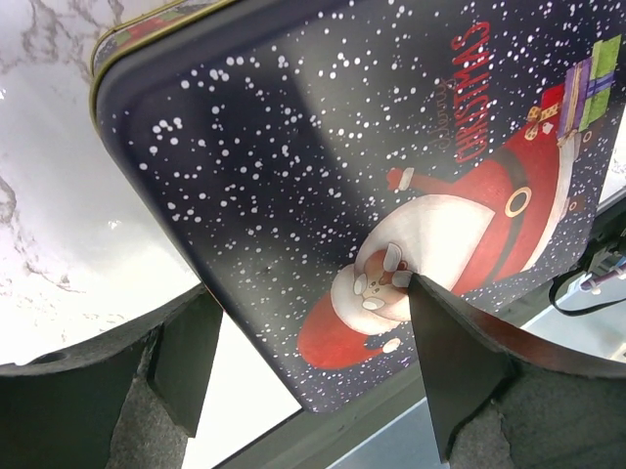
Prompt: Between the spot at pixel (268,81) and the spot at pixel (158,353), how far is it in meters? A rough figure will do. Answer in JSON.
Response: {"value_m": 0.07}

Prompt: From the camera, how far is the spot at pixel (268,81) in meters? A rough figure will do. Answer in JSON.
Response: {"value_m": 0.08}

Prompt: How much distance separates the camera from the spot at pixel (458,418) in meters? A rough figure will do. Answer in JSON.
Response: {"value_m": 0.10}

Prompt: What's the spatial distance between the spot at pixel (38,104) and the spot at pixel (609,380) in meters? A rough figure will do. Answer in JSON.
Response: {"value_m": 0.15}

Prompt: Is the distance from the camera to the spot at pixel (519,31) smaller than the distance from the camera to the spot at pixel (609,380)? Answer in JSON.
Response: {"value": false}

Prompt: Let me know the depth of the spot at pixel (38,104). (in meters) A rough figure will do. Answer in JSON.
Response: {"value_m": 0.12}

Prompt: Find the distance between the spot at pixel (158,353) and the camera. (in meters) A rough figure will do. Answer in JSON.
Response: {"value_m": 0.09}

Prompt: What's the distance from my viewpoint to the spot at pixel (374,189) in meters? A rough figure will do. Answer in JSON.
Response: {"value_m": 0.11}

